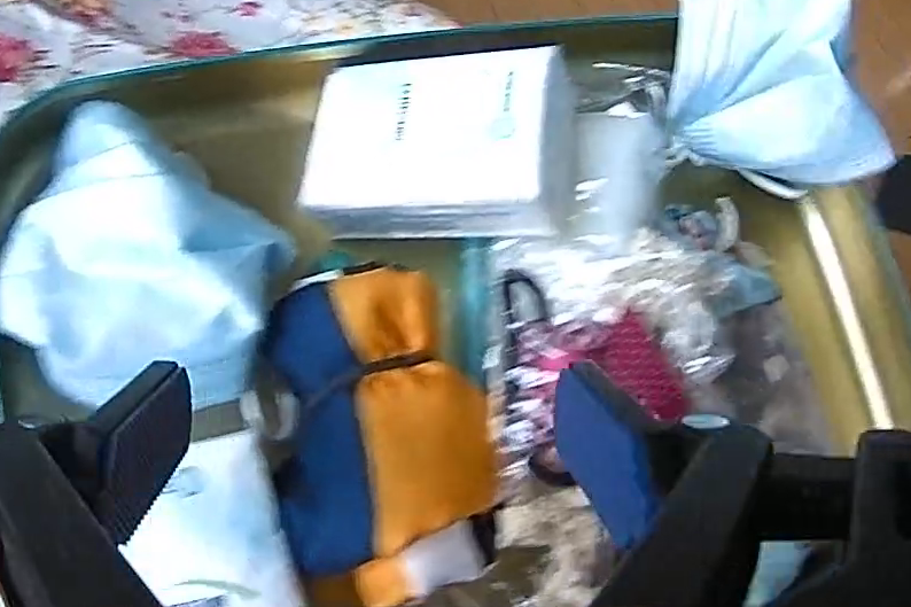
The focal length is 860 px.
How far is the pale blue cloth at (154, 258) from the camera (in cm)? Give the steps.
True size ≈ 7.0 cm
Endpoints: (78, 402), (201, 171)
Size in the image = √((201 − 78)² + (402 − 171)²) = 262 px
Depth = focal length × true size / size in the image = 860 × 7.0 / 262 = 23.0 cm
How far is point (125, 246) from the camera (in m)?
0.216
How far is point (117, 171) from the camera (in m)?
0.222
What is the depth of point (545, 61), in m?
0.243
